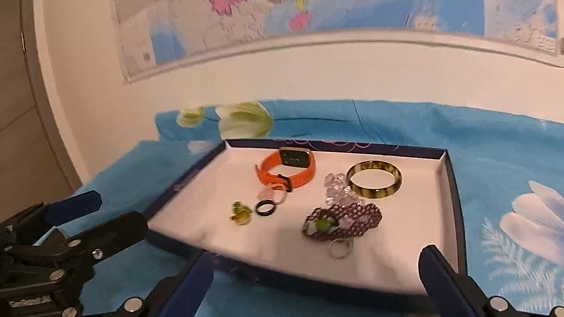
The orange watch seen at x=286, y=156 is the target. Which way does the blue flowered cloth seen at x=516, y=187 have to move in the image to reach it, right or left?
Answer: left
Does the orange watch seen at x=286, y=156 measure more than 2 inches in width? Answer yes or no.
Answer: yes
